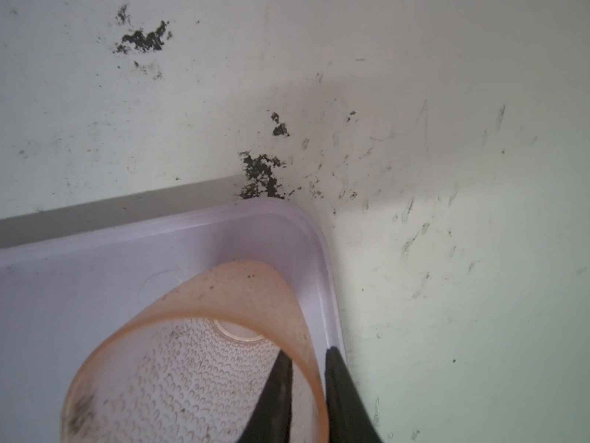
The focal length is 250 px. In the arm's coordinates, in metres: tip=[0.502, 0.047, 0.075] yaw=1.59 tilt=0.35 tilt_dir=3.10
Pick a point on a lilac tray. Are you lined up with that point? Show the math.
Lilac tray: pixel (46, 297)
Going straight down, the gripper lands at: (305, 298)
Error right in the picture ≈ -0.144 m
Error up in the picture ≈ 0.004 m
Picture right, in the arm's axes = (cos(yaw), sin(yaw)) = (cos(1.59), sin(1.59)) = (-0.019, 1.000)
Picture up, in the arm's axes = (-sin(yaw), cos(yaw)) = (-1.000, -0.019)
Move = error right × picture right + error up × picture up = -0.144 × (-0.019, 1.000) + 0.004 × (-1.000, -0.019) = (-0.001, -0.144) m
Target = tip + move = (0.502, 0.047) + (-0.001, -0.144) = (0.501, -0.097) m
Length of the move = √((-0.001)² + (-0.144)²) = 0.144 m
Lined up (within 0.02 m)? 0.144 ≥ 0.02, so no
